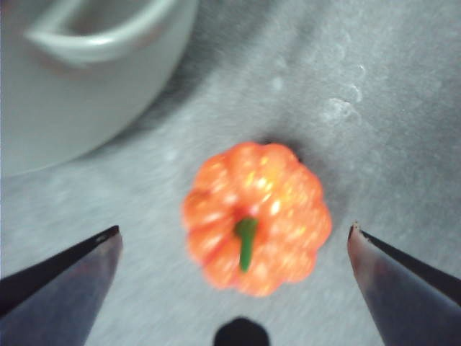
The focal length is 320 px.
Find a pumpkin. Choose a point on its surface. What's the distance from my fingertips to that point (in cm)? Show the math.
Where the fingertips would meet: at (235, 234), depth ≈ 13.4 cm
Pumpkin: at (257, 217), depth ≈ 16.6 cm
Forward = object depth − fingertip depth = 16.6 − 13.4 = 3.2 cm
Right of the fingertips ≈ 1.1 cm
Down from the fingertips ≈ -0.3 cm
Straight-line distance = √(forward² + right² + down²) = √(3.2² + 1.1² + (-0.3)²) = 3.4 cm
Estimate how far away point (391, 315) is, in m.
0.104
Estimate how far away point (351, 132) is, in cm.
21.5
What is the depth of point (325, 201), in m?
0.212
